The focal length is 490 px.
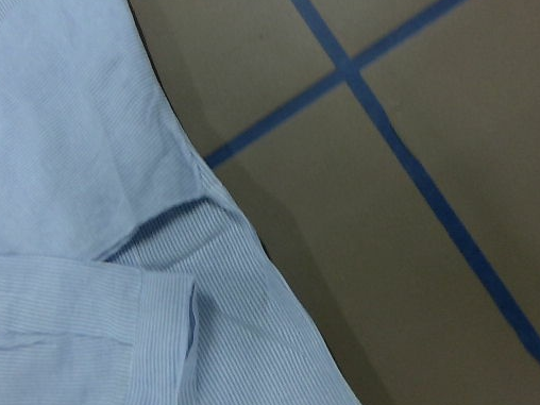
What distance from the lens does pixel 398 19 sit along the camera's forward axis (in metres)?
0.292

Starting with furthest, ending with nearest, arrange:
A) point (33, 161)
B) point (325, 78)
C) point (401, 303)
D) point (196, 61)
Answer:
1. point (33, 161)
2. point (196, 61)
3. point (325, 78)
4. point (401, 303)

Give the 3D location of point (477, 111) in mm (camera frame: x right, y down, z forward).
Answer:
(119, -53, 275)

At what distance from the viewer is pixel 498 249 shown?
26.7 centimetres

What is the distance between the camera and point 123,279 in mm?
320

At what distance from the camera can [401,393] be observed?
0.904 ft

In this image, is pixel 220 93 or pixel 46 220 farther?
pixel 46 220

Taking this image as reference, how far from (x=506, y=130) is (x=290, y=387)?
0.193 metres

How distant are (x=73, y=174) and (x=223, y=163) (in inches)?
4.14

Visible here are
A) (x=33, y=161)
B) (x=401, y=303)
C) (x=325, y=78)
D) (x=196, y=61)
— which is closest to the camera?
(x=401, y=303)

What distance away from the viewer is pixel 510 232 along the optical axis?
0.266 m

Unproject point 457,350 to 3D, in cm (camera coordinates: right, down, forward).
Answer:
(10.4, 8.2, 26.9)

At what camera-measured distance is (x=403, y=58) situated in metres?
0.289

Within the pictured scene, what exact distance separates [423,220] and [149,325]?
17.8 centimetres

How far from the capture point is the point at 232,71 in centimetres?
31.8

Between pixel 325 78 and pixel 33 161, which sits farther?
pixel 33 161

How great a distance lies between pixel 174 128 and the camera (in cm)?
31.2

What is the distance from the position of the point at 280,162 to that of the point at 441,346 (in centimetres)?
14.2

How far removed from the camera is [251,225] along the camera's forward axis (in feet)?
0.961

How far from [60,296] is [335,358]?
0.602ft

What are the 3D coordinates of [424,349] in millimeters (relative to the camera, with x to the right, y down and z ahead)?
(87, 82, 274)
